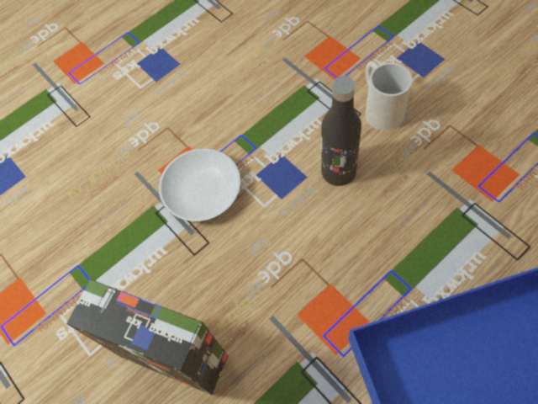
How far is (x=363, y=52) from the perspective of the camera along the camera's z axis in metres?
1.055

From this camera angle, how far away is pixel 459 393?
765 millimetres

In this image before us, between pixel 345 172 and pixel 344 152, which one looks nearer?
pixel 344 152

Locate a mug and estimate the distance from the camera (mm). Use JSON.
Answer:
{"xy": [385, 105], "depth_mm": 908}

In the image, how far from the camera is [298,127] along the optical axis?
99.0 centimetres

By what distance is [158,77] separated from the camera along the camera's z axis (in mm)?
1071

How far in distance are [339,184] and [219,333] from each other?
31.2cm

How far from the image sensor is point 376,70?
913mm

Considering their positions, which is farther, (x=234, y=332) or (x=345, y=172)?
(x=345, y=172)

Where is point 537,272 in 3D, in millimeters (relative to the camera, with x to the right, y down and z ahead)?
(389, 102, 796)

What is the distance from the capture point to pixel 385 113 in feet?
3.039

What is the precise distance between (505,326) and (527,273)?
86 millimetres

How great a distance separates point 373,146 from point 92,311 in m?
0.546

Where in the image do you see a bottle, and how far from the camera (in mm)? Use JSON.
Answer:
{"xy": [340, 135], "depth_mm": 799}

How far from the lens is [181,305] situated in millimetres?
859

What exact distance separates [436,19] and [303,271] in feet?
1.900

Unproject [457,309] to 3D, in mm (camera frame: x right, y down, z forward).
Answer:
(281, 159, 817)

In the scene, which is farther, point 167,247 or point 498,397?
point 167,247

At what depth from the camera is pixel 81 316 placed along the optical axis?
0.656 meters
